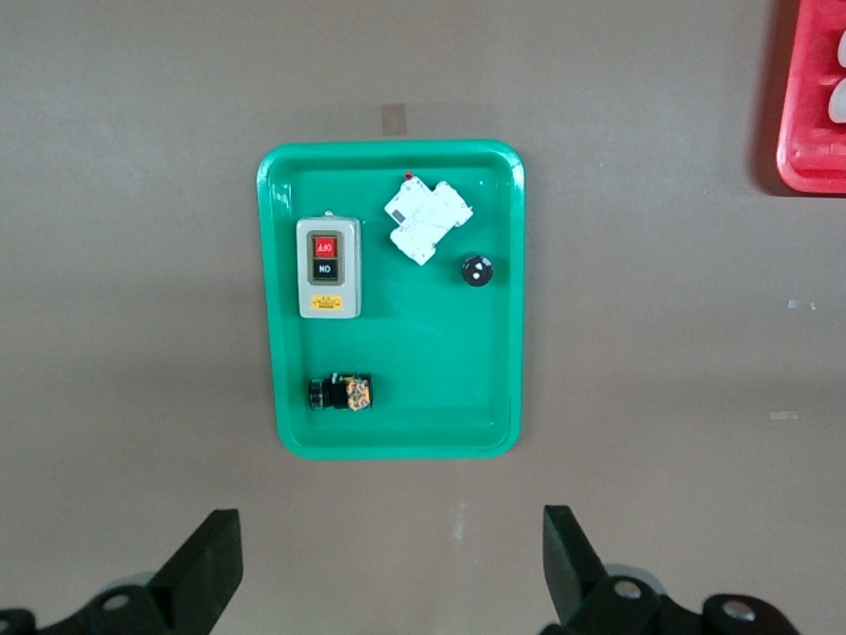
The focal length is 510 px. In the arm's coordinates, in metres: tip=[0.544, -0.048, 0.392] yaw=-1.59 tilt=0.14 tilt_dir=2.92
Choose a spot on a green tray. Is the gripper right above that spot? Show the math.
Green tray: at (497, 263)
Spot straight below the gripper: (427, 297)
Offset right in the picture ≈ 0.075 m
Offset up in the picture ≈ 0.034 m
Picture right, in the arm's axes = (cos(yaw), sin(yaw)) = (cos(-1.59), sin(-1.59)) = (-0.019, -1.000)
Picture up, in the arm's axes = (-sin(yaw), cos(yaw)) = (1.000, -0.019)
Move = offset right × picture right + offset up × picture up = 0.075 × (-0.019, -1.000) + 0.034 × (1.000, -0.019) = (0.033, -0.076) m
Target = tip + move = (0.544, -0.048) + (0.033, -0.076) = (0.577, -0.124) m
Distance to move = √(0.033² + (-0.076)²) = 0.083 m
Lined up (within 0.02 m)? 0.083 ≥ 0.02, so no
